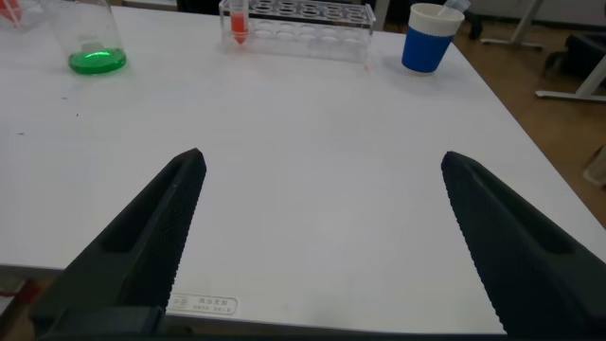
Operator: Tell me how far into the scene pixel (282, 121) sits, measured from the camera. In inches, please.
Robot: 14.9 inches
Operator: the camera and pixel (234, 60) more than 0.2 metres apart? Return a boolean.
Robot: true
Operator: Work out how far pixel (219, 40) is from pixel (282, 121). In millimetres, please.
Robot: 259 millimetres
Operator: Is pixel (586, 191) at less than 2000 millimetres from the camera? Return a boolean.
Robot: true
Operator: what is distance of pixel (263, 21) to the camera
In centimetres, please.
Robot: 60.5 centimetres
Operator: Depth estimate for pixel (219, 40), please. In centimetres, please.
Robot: 53.5 centimetres
